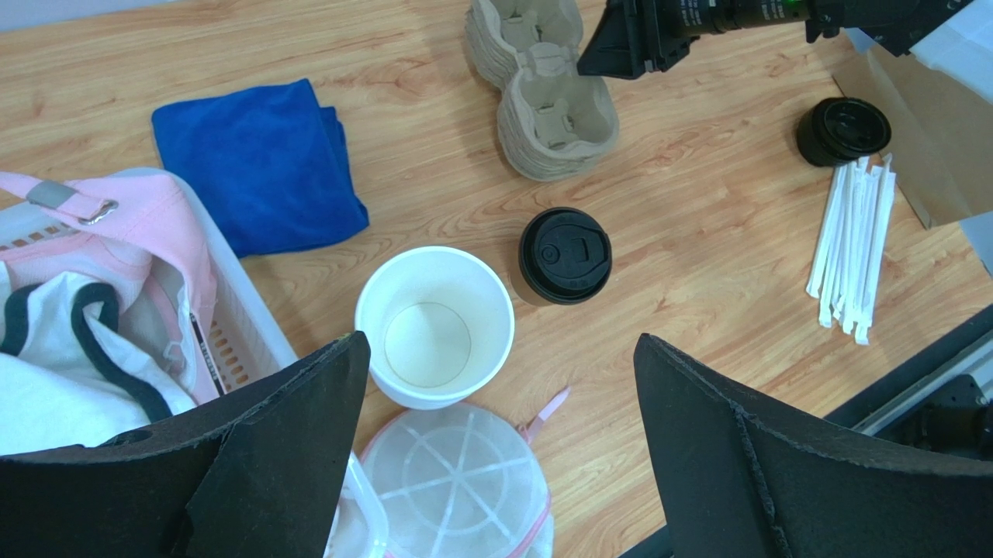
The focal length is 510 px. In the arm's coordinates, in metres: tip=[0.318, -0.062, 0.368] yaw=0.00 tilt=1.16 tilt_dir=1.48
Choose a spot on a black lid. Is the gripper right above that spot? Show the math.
Black lid: pixel (563, 239)
Where the gripper would land: (421, 402)
Offset right in the image ≈ 0.109 m
Offset up in the image ≈ 0.139 m
Image right, in the arm's axes = (cos(yaw), sin(yaw)) = (cos(0.00), sin(0.00)) = (1.000, 0.000)
Image up, in the arm's axes = (-sin(yaw), cos(yaw)) = (0.000, 1.000)
Move = offset right · image right + offset up · image up = 0.109 · (1.000, 0.000) + 0.139 · (0.000, 1.000) = (0.109, 0.139) m
Target = tip + move = (0.318, -0.062) + (0.109, 0.139) = (0.427, 0.077) m
Length of the move = √(0.109² + 0.139²) = 0.177 m
Lined up (within 0.02 m)? 0.177 ≥ 0.02, so no
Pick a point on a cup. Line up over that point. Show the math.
Cup: pixel (436, 308)
Where the gripper would land: (421, 402)
Offset right in the image ≈ -0.002 m
Offset up in the image ≈ 0.061 m
Image right, in the arm's axes = (cos(yaw), sin(yaw)) = (cos(0.00), sin(0.00)) = (1.000, 0.000)
Image up, in the arm's axes = (-sin(yaw), cos(yaw)) = (0.000, 1.000)
Move = offset right · image right + offset up · image up = -0.002 · (1.000, 0.000) + 0.061 · (0.000, 1.000) = (-0.002, 0.061) m
Target = tip + move = (0.318, -0.062) + (-0.002, 0.061) = (0.316, -0.001) m
Length of the move = √((-0.002)² + 0.061²) = 0.061 m
Lined up before the move (within 0.02 m)? 0.061 ≥ 0.02, so no
